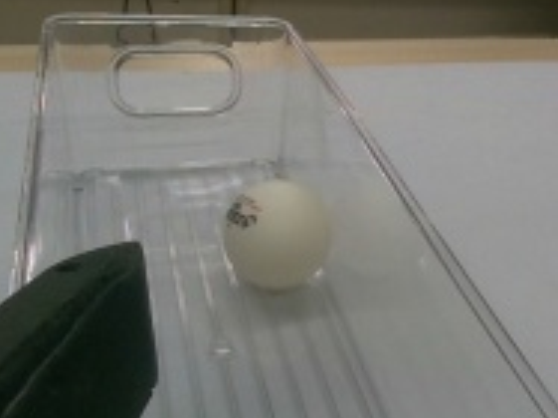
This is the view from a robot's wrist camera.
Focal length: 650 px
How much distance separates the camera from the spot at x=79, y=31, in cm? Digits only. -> 28.2
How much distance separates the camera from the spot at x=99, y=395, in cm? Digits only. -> 7.9
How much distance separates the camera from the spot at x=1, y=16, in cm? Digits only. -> 140.0
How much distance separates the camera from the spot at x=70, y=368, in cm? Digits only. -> 7.3
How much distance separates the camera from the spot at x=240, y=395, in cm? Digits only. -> 21.5
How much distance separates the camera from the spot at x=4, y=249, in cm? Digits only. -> 27.5
